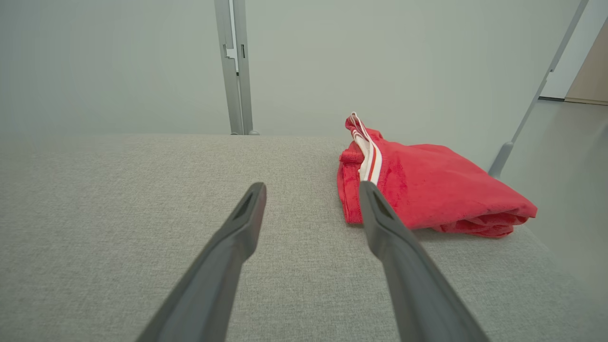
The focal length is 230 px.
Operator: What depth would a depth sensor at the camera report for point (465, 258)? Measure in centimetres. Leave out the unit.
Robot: 24.3
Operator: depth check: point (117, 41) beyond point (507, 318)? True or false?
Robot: true
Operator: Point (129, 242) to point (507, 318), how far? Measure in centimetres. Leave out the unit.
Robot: 36.2
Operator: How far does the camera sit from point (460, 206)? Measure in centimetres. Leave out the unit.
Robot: 23.6
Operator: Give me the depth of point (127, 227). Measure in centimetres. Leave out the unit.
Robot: 24.5
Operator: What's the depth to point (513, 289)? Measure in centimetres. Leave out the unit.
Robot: 21.8
